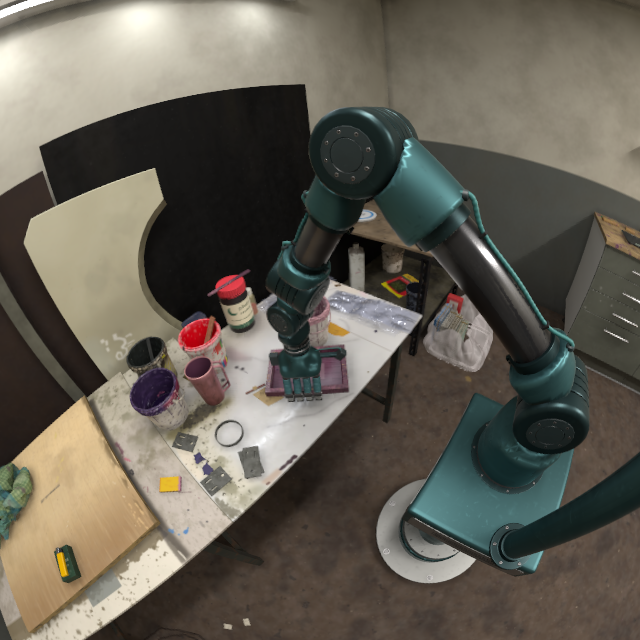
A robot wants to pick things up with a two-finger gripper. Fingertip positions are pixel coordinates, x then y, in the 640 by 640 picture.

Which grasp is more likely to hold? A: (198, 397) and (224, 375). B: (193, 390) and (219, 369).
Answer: B

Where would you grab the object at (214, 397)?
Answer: [[192, 389], [220, 371]]

